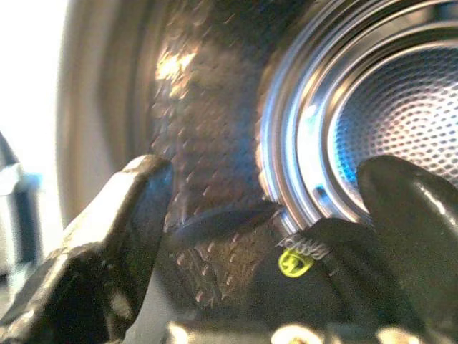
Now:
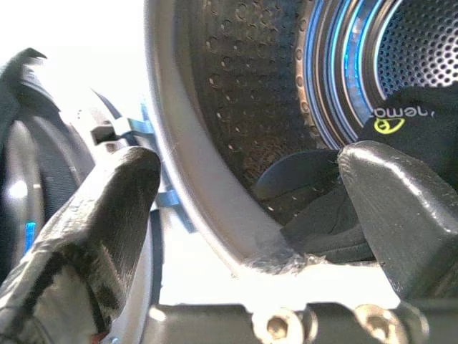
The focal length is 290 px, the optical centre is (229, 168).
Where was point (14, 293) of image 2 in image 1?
on the gripper
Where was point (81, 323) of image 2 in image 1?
on the gripper
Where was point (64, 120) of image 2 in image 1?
out of view
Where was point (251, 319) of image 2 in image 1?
on the gripper
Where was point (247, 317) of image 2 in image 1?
on the gripper
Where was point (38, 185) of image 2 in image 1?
out of view
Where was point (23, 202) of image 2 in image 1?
out of view
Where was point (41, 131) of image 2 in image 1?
out of view
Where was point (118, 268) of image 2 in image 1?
on the gripper
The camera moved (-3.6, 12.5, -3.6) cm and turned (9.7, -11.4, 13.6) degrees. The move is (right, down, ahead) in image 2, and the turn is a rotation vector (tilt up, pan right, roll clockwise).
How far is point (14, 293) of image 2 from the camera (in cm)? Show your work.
In image 1: it moves with the camera, so can't triangulate
Estimated depth: about 5.2 cm
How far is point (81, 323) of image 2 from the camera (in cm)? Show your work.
In image 1: it moves with the camera, so can't triangulate
Estimated depth: about 6.2 cm
